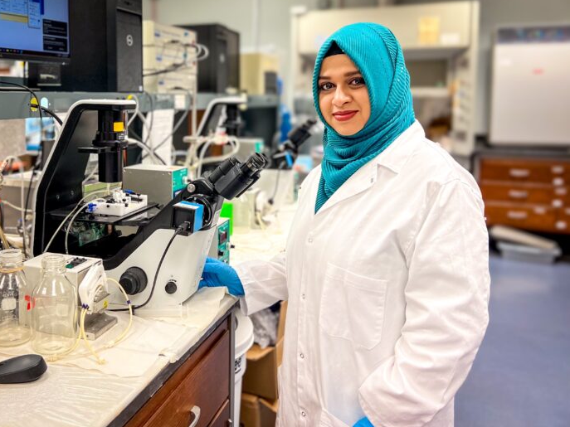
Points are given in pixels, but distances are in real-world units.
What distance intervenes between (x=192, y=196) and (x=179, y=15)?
5.41 meters

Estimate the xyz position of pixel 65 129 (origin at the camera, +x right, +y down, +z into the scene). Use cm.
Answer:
(-55, -21, 128)

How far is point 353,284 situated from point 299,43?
417 centimetres

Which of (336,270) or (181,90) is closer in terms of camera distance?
(336,270)

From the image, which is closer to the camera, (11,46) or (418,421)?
(418,421)

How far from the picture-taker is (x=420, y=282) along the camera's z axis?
1.04 metres

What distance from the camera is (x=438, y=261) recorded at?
1011mm

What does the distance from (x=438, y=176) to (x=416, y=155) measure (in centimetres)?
8

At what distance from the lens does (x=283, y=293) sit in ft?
4.78

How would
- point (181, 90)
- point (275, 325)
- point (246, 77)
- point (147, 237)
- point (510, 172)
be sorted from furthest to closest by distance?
point (510, 172) → point (246, 77) → point (181, 90) → point (275, 325) → point (147, 237)

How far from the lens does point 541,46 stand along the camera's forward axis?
4647mm

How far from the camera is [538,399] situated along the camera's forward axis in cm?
242

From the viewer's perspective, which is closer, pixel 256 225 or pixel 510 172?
pixel 256 225

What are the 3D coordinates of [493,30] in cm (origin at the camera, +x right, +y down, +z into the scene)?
(203, -179, 504)

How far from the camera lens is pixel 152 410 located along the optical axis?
1.05m

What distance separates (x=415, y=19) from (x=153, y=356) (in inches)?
166

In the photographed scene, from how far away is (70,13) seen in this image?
163cm

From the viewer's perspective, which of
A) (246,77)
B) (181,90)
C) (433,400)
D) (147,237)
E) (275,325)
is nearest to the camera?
(433,400)

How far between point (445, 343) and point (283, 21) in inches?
208

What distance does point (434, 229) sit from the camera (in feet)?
3.37

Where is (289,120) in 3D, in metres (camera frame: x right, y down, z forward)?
(0.03, -0.69, 3.82)

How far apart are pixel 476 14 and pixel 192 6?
10.5 ft

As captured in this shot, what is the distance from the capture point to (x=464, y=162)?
480cm
